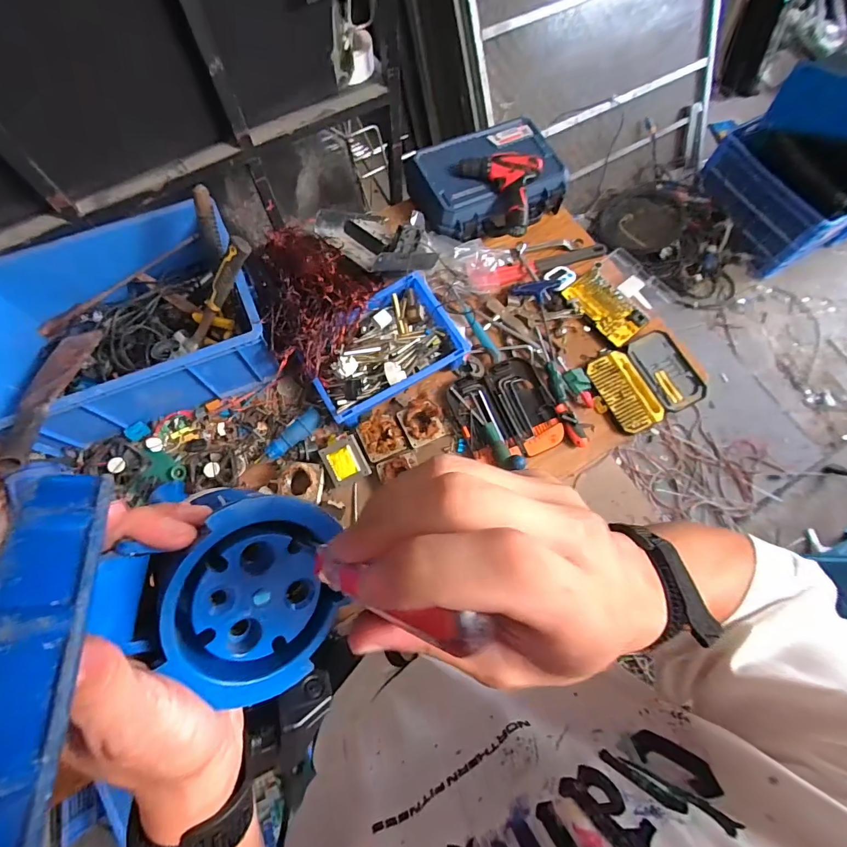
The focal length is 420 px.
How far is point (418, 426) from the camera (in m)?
0.85
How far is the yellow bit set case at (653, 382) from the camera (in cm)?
93.8
